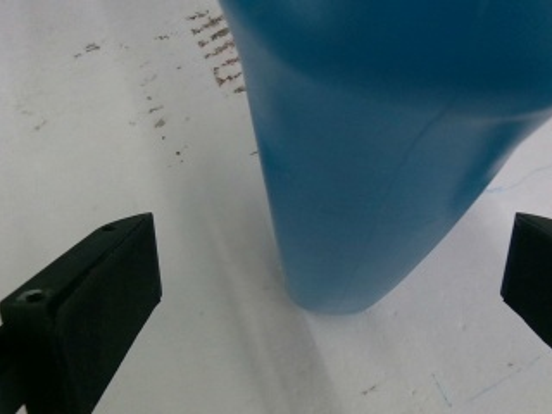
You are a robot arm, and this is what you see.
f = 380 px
Question: 40 centimeters: is the point at (x=399, y=326) farther than that from the camera? (Y/N)
Answer: N

Question: In terms of distance from the camera, by what margin does the point at (x=532, y=190) exceed the point at (x=370, y=380) in cm?
Answer: 2.6 centimeters

Question: How far away does the point at (x=131, y=230) sit from the point where this was shot in cm?
Answer: 8.6 centimeters

Question: Can you tell how far the point at (x=249, y=282) is from the camera in cm?
Answer: 17.8 centimeters

